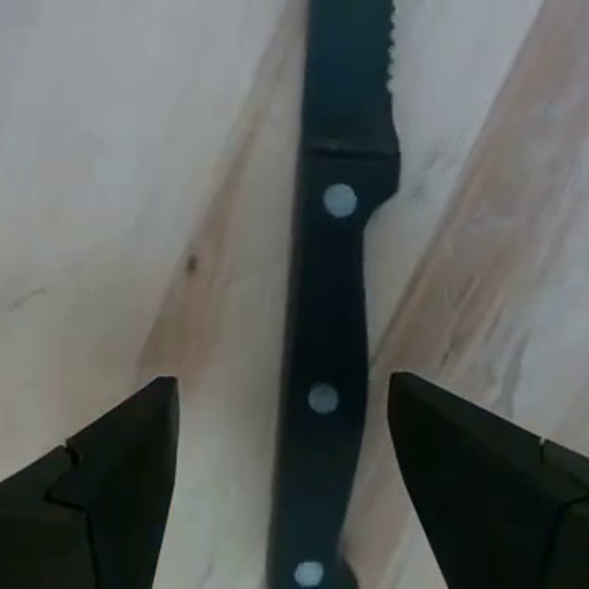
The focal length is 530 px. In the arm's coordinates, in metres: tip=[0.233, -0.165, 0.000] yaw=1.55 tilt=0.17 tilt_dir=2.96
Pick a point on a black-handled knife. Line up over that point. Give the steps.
Black-handled knife: pixel (324, 377)
Spot straight below the gripper: (272, 372)
Gap right in the picture ~ 0.011 m
Gap up in the picture ~ -0.001 m
Picture right, in the arm's axes = (cos(yaw), sin(yaw)) = (cos(1.55), sin(1.55)) = (0.021, 1.000)
Picture up, in the arm's axes = (-sin(yaw), cos(yaw)) = (-1.000, 0.021)
Move = gap right * picture right + gap up * picture up = 0.011 * (0.021, 1.000) + (-0.001) * (-1.000, 0.021) = (0.001, 0.011) m
Target = tip + move = (0.233, -0.165) + (0.001, 0.011) = (0.234, -0.154) m
Distance to move = sqrt(0.001**2 + 0.011**2) = 0.011 m
Lined up already (within 0.02 m)? 0.011 < 0.02, so yes
